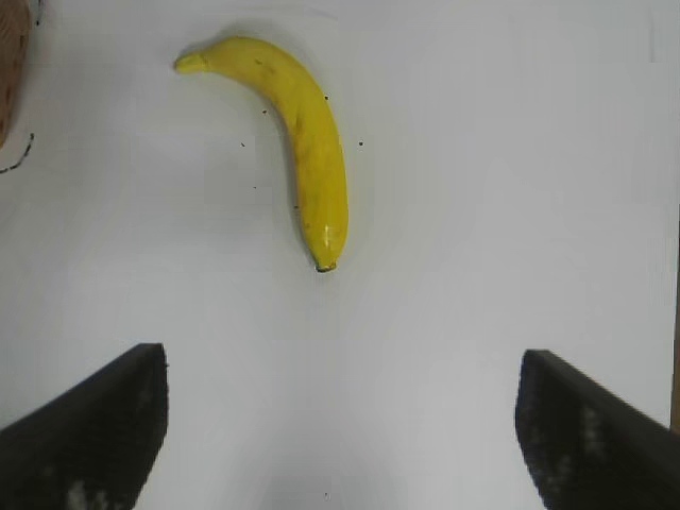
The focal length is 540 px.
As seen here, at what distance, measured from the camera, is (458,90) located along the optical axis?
1.341ft

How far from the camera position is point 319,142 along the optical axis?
369 mm

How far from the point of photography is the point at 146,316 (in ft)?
1.26

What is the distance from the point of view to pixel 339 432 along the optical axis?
0.38 metres

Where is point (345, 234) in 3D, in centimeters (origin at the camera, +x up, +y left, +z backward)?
(0.6, -0.2, -37.7)

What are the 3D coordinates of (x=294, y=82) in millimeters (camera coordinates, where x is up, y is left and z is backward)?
(110, 33, -372)

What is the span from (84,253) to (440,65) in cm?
29.3

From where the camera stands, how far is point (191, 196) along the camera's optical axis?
1.294 feet

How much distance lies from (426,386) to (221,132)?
23.4cm

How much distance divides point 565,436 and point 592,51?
1.283 ft

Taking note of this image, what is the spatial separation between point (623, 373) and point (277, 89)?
0.31m

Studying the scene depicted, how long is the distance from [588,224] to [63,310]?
0.38m

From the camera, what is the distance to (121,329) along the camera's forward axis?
15.02 inches

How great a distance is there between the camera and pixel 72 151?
397 mm

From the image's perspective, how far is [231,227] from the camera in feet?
1.29

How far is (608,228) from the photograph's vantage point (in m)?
0.40

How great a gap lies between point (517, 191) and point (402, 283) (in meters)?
0.11

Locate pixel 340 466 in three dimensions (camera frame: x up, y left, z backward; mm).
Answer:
(-152, 2, -373)
